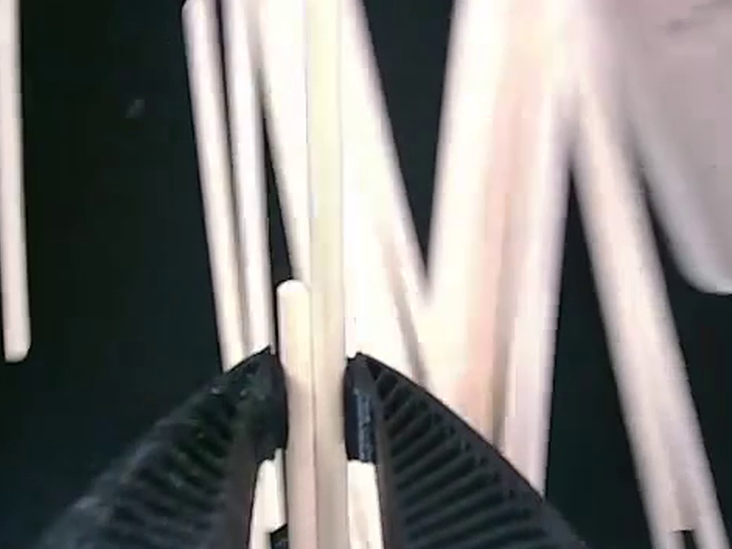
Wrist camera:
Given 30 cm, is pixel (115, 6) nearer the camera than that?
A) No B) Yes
B) Yes
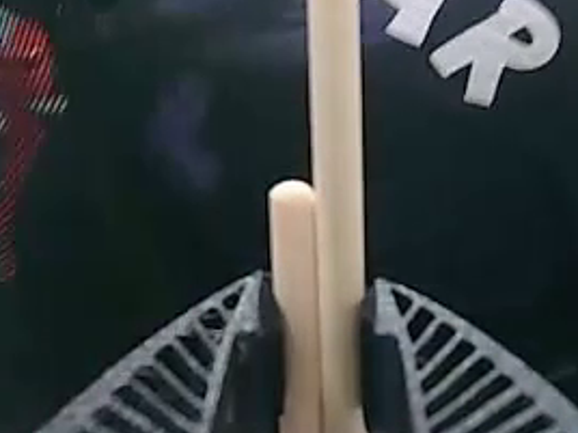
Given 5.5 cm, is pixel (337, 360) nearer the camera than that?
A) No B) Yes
A) No
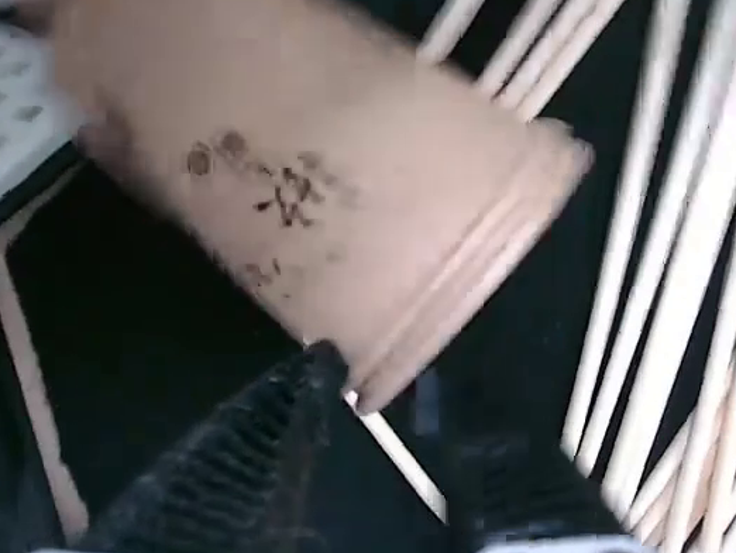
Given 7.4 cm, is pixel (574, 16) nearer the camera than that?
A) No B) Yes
A) No
